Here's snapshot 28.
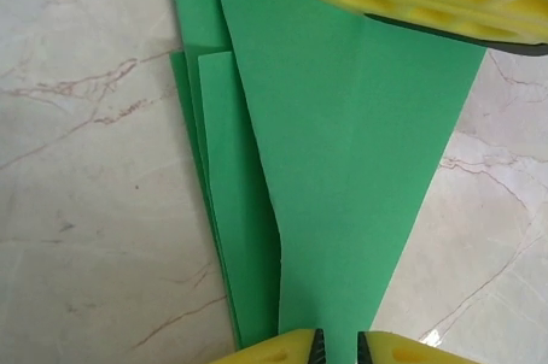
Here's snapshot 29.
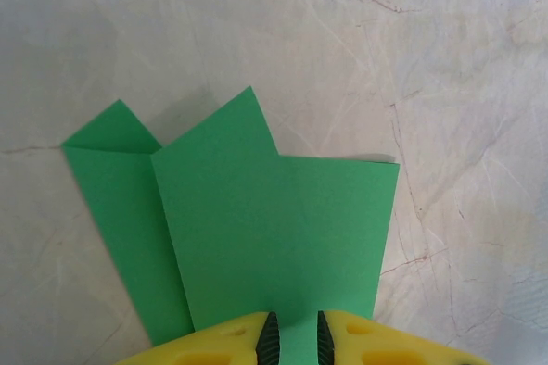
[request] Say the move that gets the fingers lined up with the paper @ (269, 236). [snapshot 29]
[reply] 0.2 in left / 1.0 in up.
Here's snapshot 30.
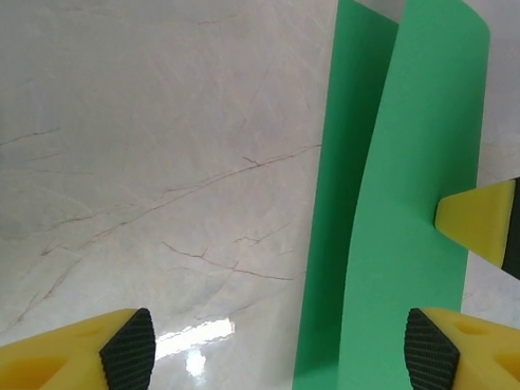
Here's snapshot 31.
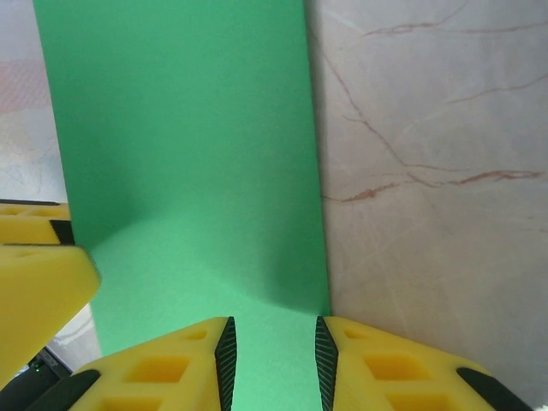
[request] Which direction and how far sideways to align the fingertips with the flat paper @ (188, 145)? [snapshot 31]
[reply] 0.9 in left.
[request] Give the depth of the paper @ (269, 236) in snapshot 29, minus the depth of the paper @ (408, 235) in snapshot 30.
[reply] -4.1 in.
